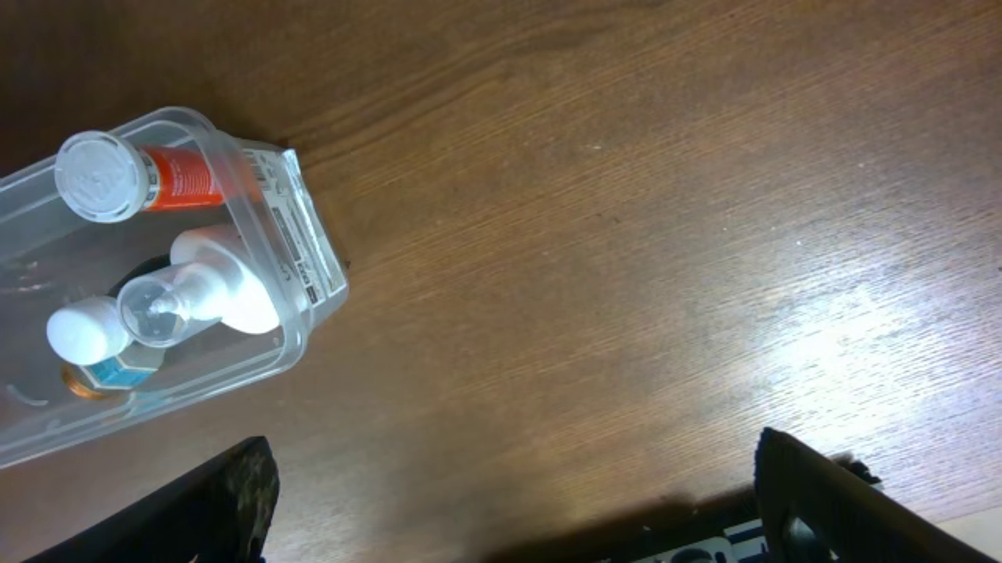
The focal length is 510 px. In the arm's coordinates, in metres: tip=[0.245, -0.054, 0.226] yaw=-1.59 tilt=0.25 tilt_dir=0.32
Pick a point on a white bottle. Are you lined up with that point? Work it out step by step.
White bottle: pixel (207, 290)
Going straight down, the gripper lands at: (530, 261)
Gap right in the image: about -0.137 m
Gap up in the image: about 0.005 m (measured in the arm's xy plane; from this camera angle, the point appears below the landing spot)
Image right, in the arm's axes = (cos(yaw), sin(yaw)) = (cos(-1.59), sin(-1.59)) = (-0.019, -1.000)
Image up, in the arm's axes = (-sin(yaw), cos(yaw)) = (1.000, -0.019)
Move = gap right * image right + gap up * image up = -0.137 * (-0.019, -1.000) + 0.005 * (1.000, -0.019) = (0.008, 0.137) m
Goal = tip + move = (0.245, -0.054) + (0.008, 0.137) = (0.253, 0.083) m
Length of the move = sqrt(0.008^2 + 0.137^2) = 0.137 m
Lined up (within 0.02 m)? 0.137 >= 0.02, so no
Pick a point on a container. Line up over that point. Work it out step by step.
Container: pixel (68, 255)
Going straight down, the gripper lands at: (530, 261)
Gap right in the image: about -0.327 m
Gap up in the image: about 0.000 m
Image right, in the arm's axes = (cos(yaw), sin(yaw)) = (cos(-1.59), sin(-1.59)) = (-0.019, -1.000)
Image up, in the arm's axes = (-sin(yaw), cos(yaw)) = (1.000, -0.019)
Move = gap right * image right + gap up * image up = -0.327 * (-0.019, -1.000) + 0.000 * (1.000, -0.019) = (0.006, 0.327) m
Goal = tip + move = (0.245, -0.054) + (0.006, 0.327) = (0.251, 0.273) m
Length of the move = sqrt(0.006^2 + 0.327^2) = 0.327 m
Lined up before moving (within 0.02 m)? 0.327 >= 0.02, so no
